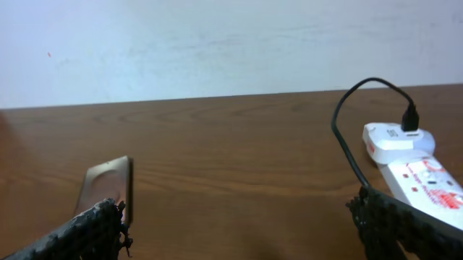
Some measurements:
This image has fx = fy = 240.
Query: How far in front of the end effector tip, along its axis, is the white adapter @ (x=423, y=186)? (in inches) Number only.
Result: 5.6
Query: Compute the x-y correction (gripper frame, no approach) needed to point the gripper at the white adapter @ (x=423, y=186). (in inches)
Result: 8.6 to the right and 3.8 down
